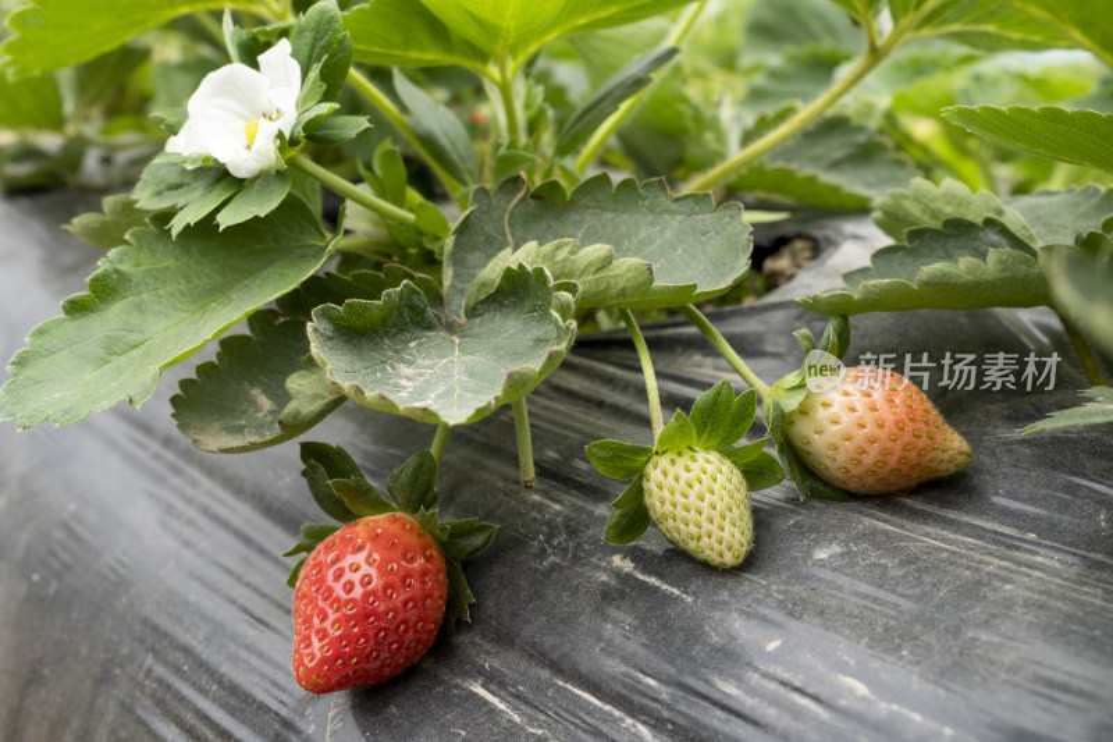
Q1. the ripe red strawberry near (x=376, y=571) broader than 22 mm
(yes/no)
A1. yes

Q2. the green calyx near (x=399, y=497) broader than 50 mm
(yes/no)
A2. no

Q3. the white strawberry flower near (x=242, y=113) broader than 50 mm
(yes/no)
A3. no

